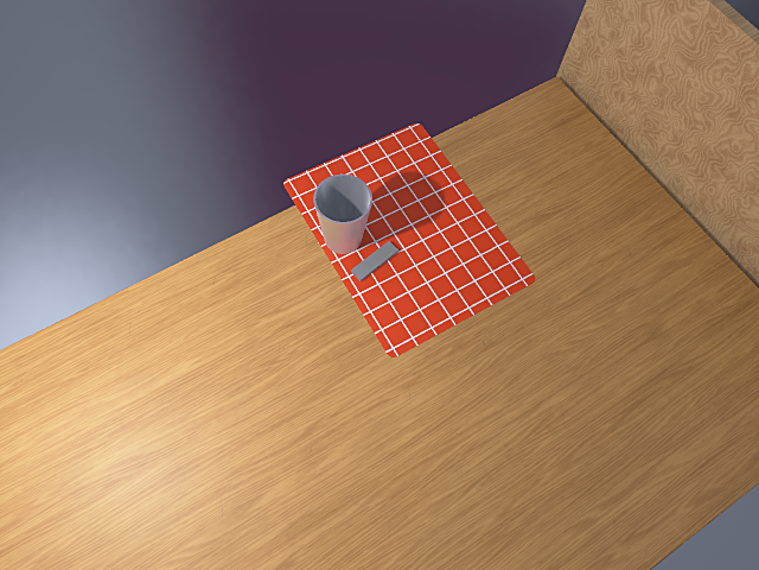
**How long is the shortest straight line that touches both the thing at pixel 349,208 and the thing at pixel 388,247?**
2.4 centimetres

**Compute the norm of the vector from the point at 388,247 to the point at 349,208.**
8.6 centimetres

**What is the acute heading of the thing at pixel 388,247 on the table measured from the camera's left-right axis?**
42°

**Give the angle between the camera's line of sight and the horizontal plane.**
64°

